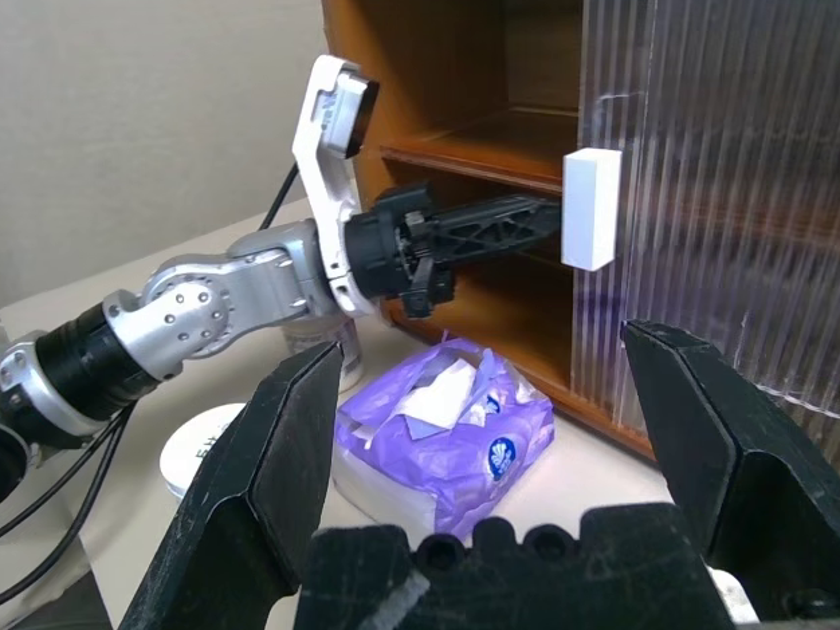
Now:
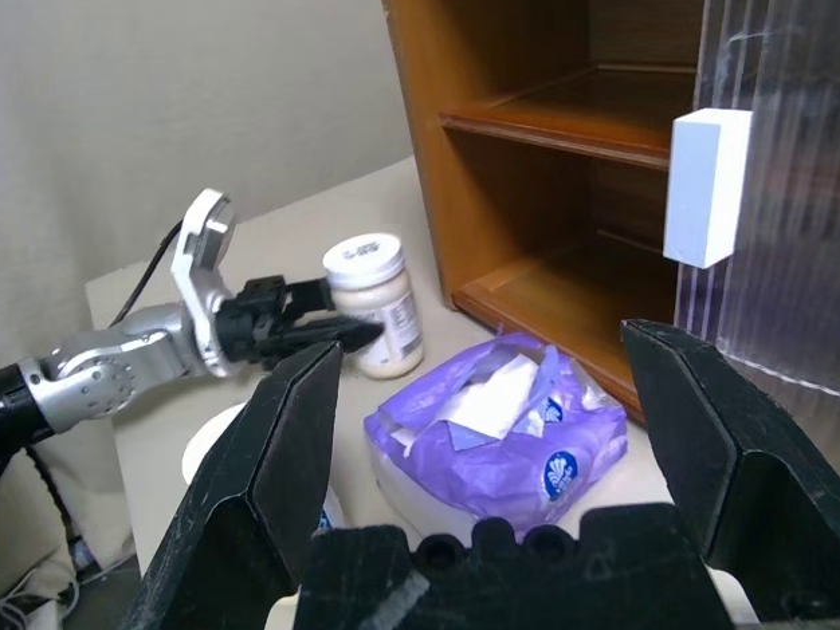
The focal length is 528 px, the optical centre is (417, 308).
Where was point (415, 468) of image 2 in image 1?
[377, 458]
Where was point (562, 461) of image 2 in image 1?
[503, 446]
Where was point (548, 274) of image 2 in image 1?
[475, 290]
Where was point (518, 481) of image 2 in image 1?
[467, 465]
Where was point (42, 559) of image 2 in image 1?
out of view
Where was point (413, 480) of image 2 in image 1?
[376, 469]
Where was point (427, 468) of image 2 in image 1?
[388, 457]
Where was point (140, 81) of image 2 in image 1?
[56, 101]
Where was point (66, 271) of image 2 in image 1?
out of view
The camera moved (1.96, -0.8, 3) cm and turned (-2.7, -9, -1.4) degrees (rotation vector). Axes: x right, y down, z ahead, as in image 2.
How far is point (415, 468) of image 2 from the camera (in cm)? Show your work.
Match in image 1: (377, 458)
Lens distortion: small
Without the rotation = (377, 458) rotated by (2.7, 9, 1.4) degrees = (457, 431)
Shift in x = 457 - 415 = 42 px
Pixels from centre = 457 - 417 = 40 px
Depth = (focal length * move right - pixels from centre * move ahead) / shift = (528 * 1.96 - 40 * 3) / 42 = (1034.88 - 120) / 42 = 914.88 / 42 = 21.8 cm
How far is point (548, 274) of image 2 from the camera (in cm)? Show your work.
Match in image 1: (475, 290)
Lens distortion: small
Without the rotation = (475, 290) rotated by (2.7, 9, 1.4) degrees = (562, 267)
Shift in x = 562 - 548 = 14 px
Pixels from centre = 562 - 417 = 145 px
Depth = (focal length * move right - pixels from centre * move ahead) / shift = (528 * 1.96 - 145 * 3) / 14 = (1034.88 - 435) / 14 = 599.88 / 14 = 42.8 cm
